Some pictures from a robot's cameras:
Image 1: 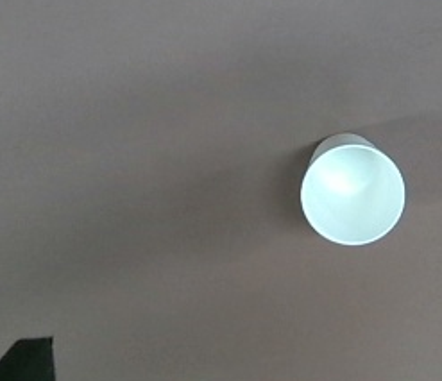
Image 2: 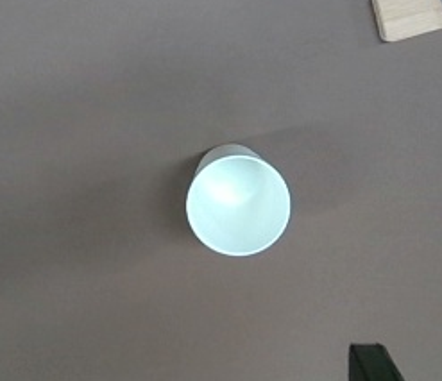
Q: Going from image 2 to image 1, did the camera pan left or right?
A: left
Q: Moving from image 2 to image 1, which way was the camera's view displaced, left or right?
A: left
